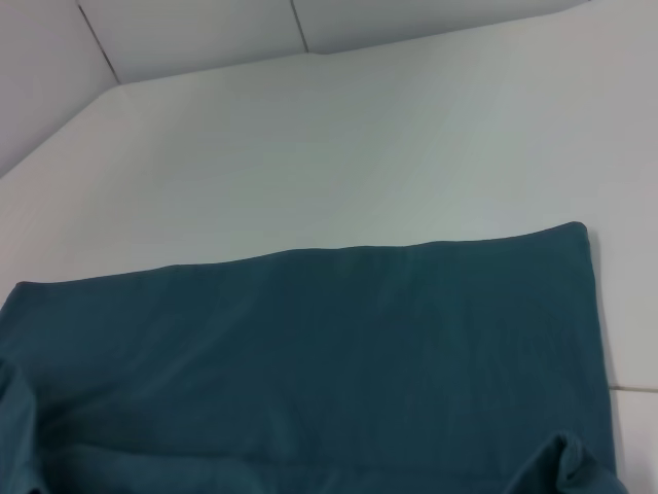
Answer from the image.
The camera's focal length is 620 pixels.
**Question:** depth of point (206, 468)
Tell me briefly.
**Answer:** 381 millimetres from the camera.

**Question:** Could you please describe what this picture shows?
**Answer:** A dark teal piece of fabric is spread out on a smooth white surface, with pale panels along the far edge.

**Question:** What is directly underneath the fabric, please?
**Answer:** A white surface

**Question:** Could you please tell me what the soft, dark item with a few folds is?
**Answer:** It is a piece of dark teal cloth, possibly a garment.

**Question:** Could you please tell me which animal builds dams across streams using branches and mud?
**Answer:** The beaver

